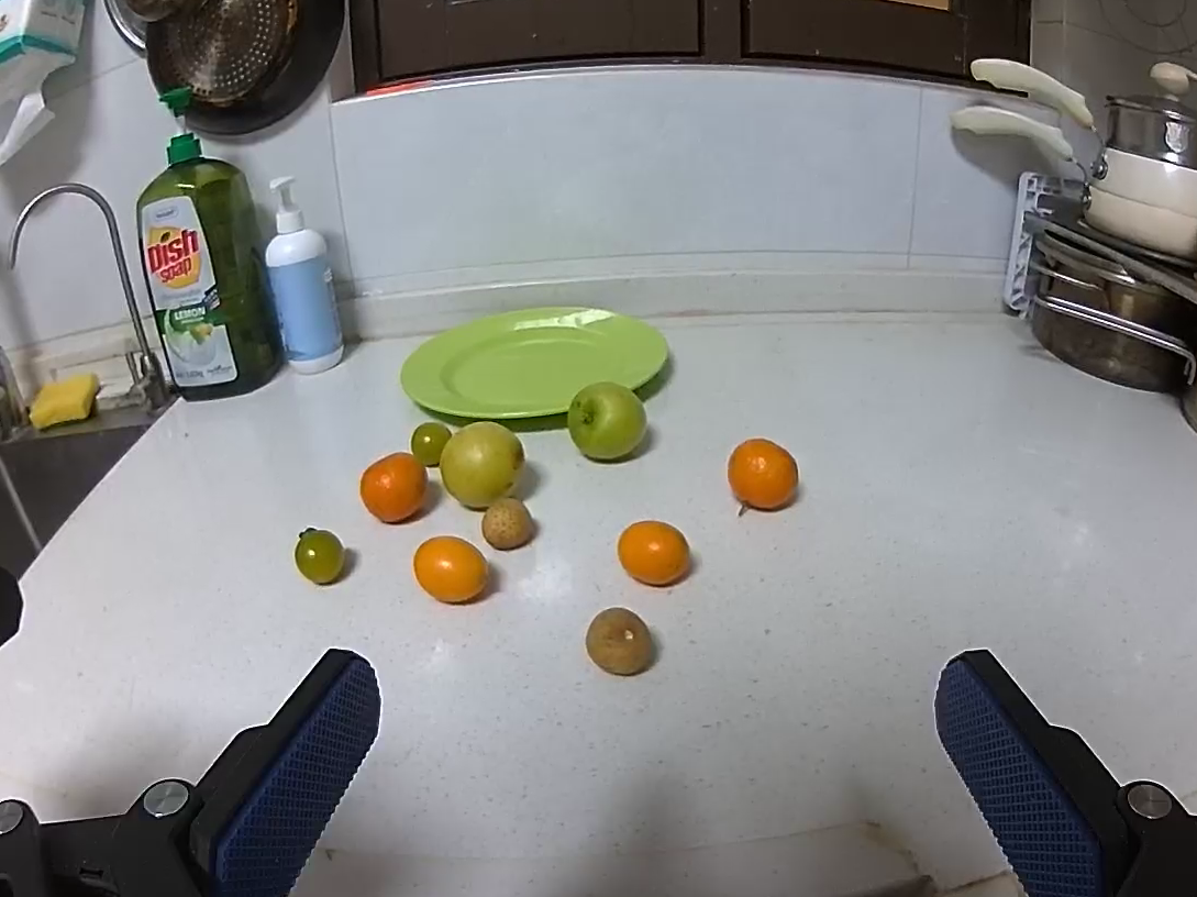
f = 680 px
Question: Rotate the picture so its left edge becomes the top. Is the dish soap bottle at (194,213) now above or below the green apple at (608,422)?
Answer: above

Question: When swapping the green apple and the dish soap bottle at (194,213), which object travels toward the left of the frame: the green apple or the dish soap bottle at (194,213)?
Answer: the green apple

Question: Suppose a haze effect is added that grows stronger toward the bottom of the picture; which of the dish soap bottle at (194,213) or the green apple looks hazier?
Answer: the green apple

